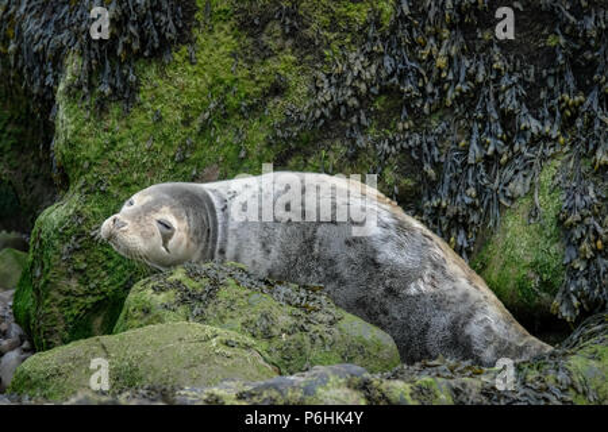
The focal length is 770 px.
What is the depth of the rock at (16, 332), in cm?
651.2
